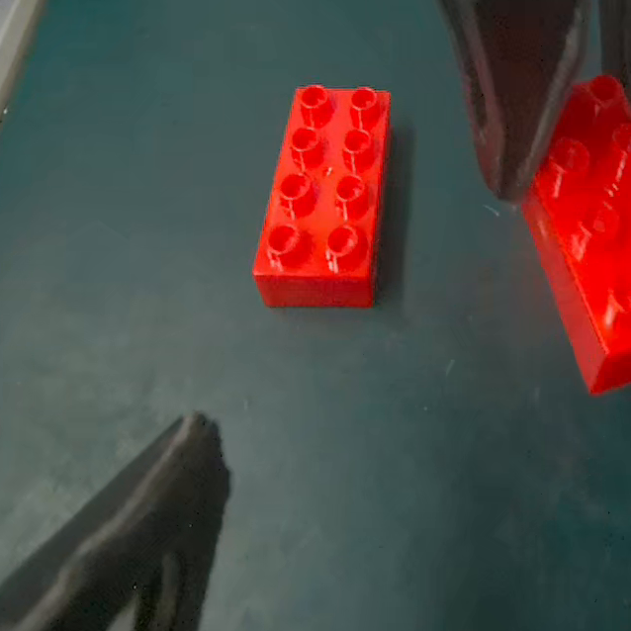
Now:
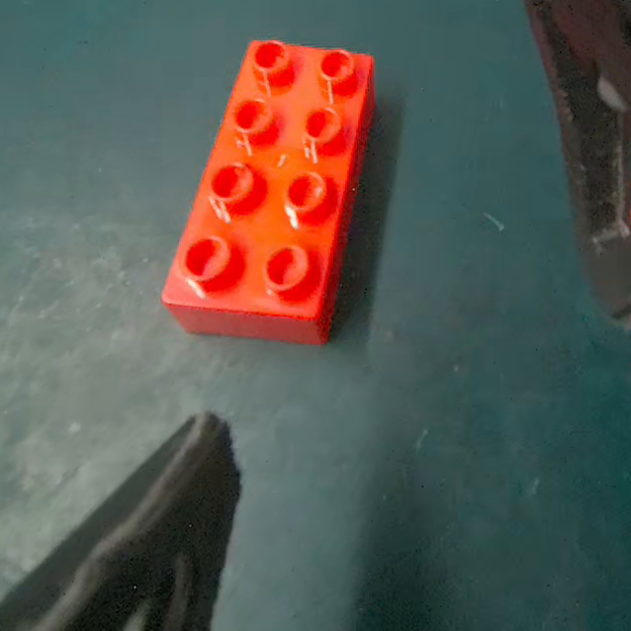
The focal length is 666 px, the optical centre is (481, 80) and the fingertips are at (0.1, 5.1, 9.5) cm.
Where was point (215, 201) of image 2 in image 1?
[284, 200]
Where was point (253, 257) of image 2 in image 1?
[317, 237]
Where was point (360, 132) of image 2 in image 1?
[385, 145]
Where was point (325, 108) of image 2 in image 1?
[358, 129]
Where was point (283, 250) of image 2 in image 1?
[338, 229]
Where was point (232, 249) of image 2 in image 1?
[301, 232]
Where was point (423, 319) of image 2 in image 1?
[443, 284]
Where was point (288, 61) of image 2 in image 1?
[327, 100]
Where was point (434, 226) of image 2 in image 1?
[446, 216]
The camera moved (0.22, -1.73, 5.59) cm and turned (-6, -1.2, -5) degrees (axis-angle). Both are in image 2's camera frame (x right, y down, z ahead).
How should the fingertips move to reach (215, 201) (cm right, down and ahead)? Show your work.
Match in image 1: (284, 200)
Lens distortion: small
Corrected for the turn = (284, 200) rotated by (6, 1.2, 5) degrees = (295, 112)
Shift in y = 112 - 201 = -89 px
Pixels from centre = 112 - 80 = 32 px
Depth = (focal length * move down - pixels from centre * move ahead) / shift = (666 * (-1.73) - 32 * 5.59) / (-89) = (-1152.18 - 178.88) / (-89) = -1331.06 / (-89) = 15.0 cm
Right of the camera ~ -6.0 cm
Down from the camera ~ 2.5 cm
Offset = (right, down, depth) - fingertips = (-6.0, 2.5, 15.0) - (0.1, 5.1, 9.5) = (-6.1, -2.6, 5.5) cm
If I closed now, would that point be between the fingertips? no
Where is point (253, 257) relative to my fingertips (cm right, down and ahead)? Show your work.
Match in image 1: (317, 237)
Lens distortion: small
Corrected for the turn = (317, 237) rotated by (6, 1.2, 5) degrees = (325, 151)
Shift in y = 151 - 257 = -106 px
Pixels from centre = 151 - 80 = 71 px
Depth = (focal length * move down - pixels from centre * move ahead) / shift = (666 * (-1.73) - 71 * 5.59) / (-106) = (-1152.18 - 396.89) / (-106) = -1549.07 / (-106) = 14.6 cm
Right of the camera ~ -5.0 cm
Down from the camera ~ 3.6 cm
Offset = (right, down, depth) - fingertips = (-5.0, 3.6, 14.6) - (0.1, 5.1, 9.5) = (-5.1, -1.5, 5.1) cm
If I closed now, would that point be between the fingertips? no
